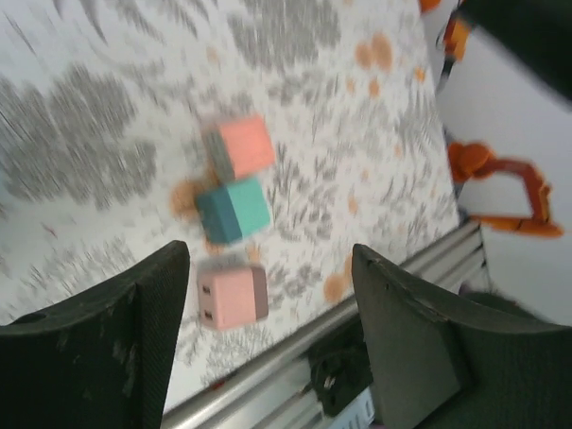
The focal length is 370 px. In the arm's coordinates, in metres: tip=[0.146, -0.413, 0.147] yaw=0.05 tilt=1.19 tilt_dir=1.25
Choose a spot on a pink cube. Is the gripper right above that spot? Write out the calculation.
Pink cube: pixel (233, 296)
Where the gripper would land: (138, 257)
Error right in the image ≈ 0.060 m
Error up in the image ≈ -0.026 m
Image right, in the arm's axes = (cos(yaw), sin(yaw)) = (cos(0.05), sin(0.05)) = (0.999, 0.050)
Image up, in the arm's axes = (-sin(yaw), cos(yaw)) = (-0.050, 0.999)
Move = error right × image right + error up × image up = 0.060 × (0.999, 0.050) + (-0.026) × (-0.050, 0.999) = (0.061, -0.023) m
New position = tip + move = (0.146, -0.413) + (0.061, -0.023) = (0.207, -0.436) m
Length of the move = √(0.061² + (-0.023)²) = 0.065 m
Lined up (within 0.02 m)? 0.065 ≥ 0.02, so no
